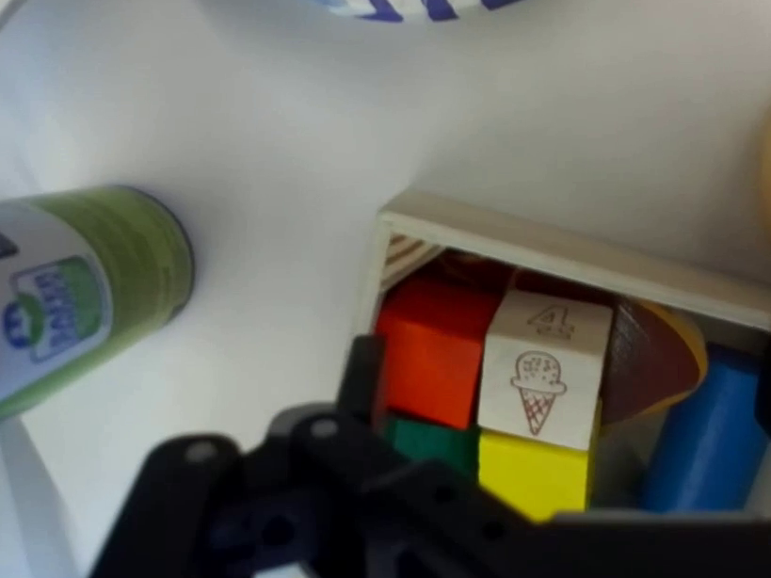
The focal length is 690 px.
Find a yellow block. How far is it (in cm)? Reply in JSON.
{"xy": [534, 475], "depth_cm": 18.6}
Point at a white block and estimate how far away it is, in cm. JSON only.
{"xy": [539, 367], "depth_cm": 17.6}
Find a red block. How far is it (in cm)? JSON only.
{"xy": [431, 348], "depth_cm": 18.1}
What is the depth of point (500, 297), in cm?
19.8
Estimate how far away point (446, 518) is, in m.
0.087
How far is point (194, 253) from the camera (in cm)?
22.2
